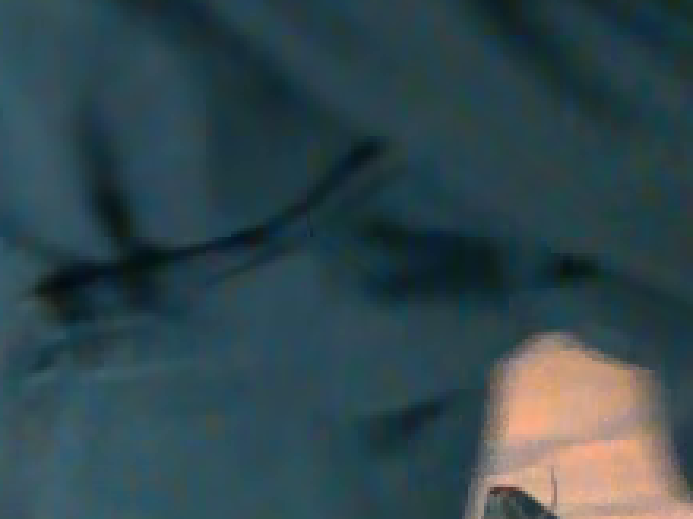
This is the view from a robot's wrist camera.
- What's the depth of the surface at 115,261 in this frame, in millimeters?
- 286 millimeters.
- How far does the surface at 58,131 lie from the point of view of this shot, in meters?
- 0.284 meters.
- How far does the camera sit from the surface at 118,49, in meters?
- 0.284 meters.
